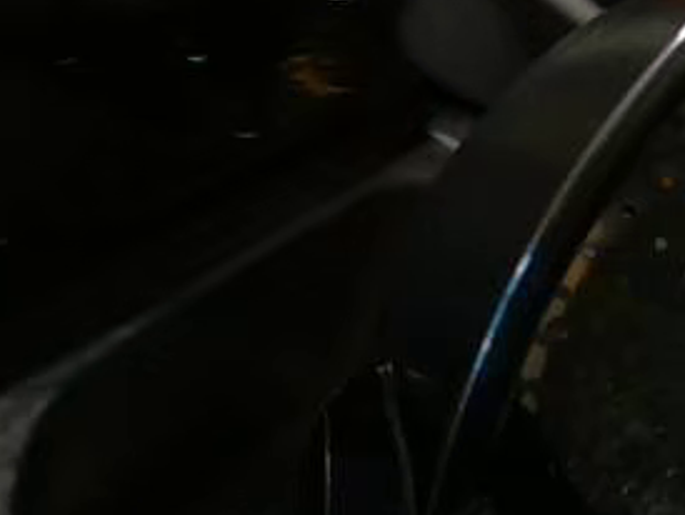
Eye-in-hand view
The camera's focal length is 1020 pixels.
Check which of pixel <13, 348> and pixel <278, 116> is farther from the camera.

Pixel <278, 116> is more distant.

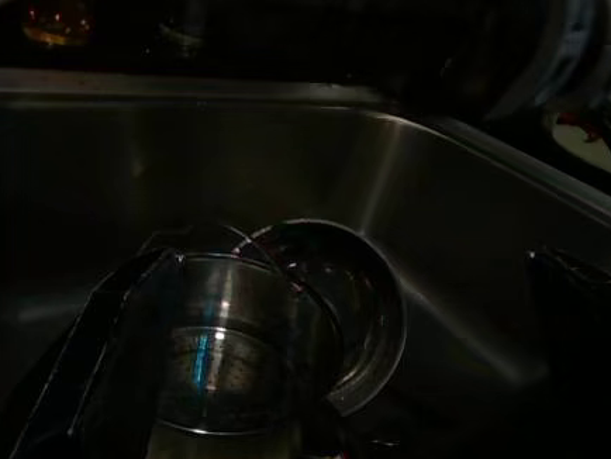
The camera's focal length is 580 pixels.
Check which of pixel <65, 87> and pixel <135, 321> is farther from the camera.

Pixel <65, 87> is more distant.

